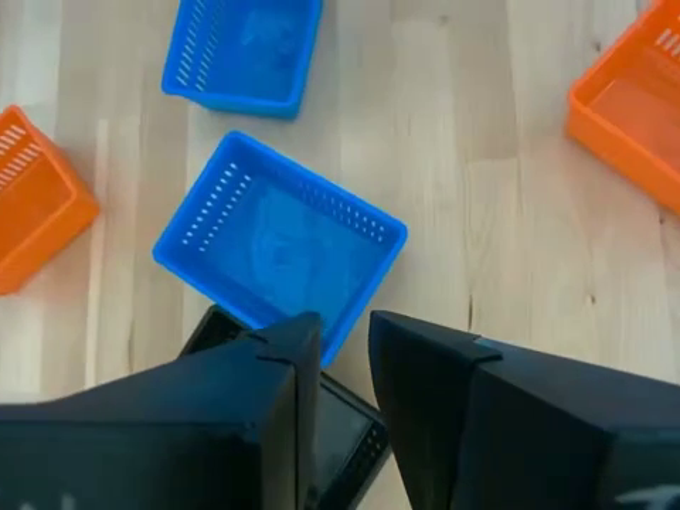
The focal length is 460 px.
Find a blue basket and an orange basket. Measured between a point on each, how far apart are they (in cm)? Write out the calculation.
Blue basket: pixel (242, 40), depth ≈ 42.1 cm
Orange basket: pixel (3, 207), depth ≈ 45.0 cm
Gap in the image plane ≈ 28.4 cm
Depth gap = 45.0 - 42.1 = 2.9 cm
Total distance = sqrt(gap in the image plane^2 + depth gap^2) = sqrt(28.4^2 + 2.9^2) = 28.5 cm
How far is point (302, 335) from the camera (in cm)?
7.9
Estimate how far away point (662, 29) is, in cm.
32.3
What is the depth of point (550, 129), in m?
0.362
